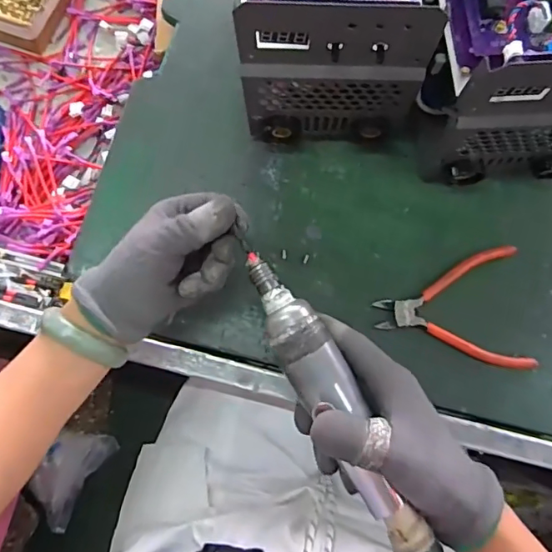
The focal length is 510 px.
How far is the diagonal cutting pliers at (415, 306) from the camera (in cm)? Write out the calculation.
Edge pixels: (372, 305), (537, 367)
Physical span parallel to the image plane ~ 16.4 cm
Span in the image = sqrt((537 - 372)**2 + (367 - 305)**2) = 176 px
Distance = focal length * physical span / span in the image = 510 * 16.4 / 176 = 47.5 cm
